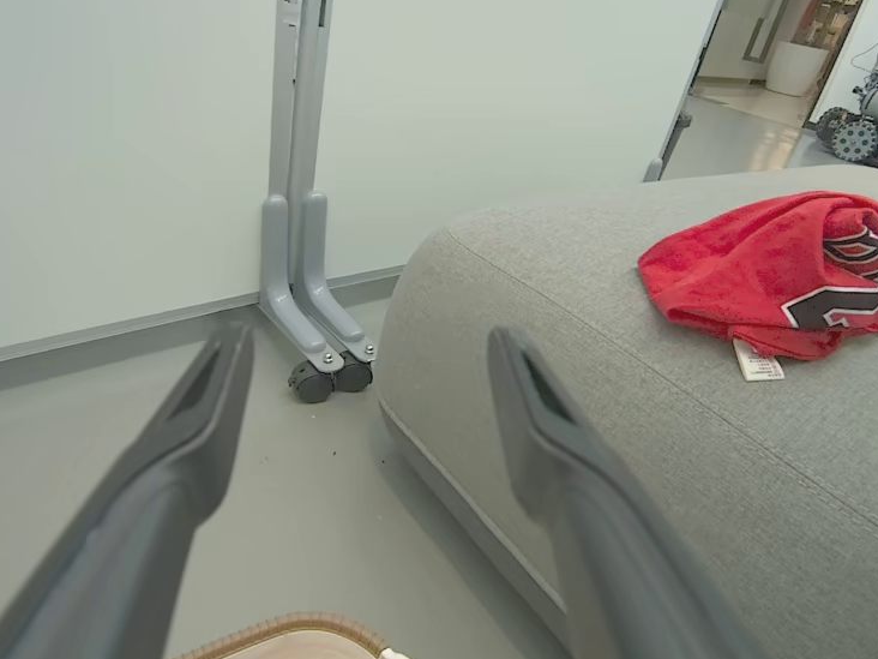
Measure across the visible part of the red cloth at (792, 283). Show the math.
Real size ~ 11.8 cm
Opposite edges: (760, 202), (822, 357)
Apparent size = sqrt((822 - 760)**2 + (357 - 202)**2) = 167 px
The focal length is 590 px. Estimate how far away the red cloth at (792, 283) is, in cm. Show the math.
Depth = focal length * real size / apparent size = 590 * 11.8 / 167 = 41.7 cm
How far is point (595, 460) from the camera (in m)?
0.077
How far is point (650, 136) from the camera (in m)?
1.329
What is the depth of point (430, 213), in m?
1.040
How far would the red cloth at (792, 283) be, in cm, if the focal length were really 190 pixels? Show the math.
Depth = focal length * real size / apparent size = 190 * 11.8 / 167 = 13.4 cm
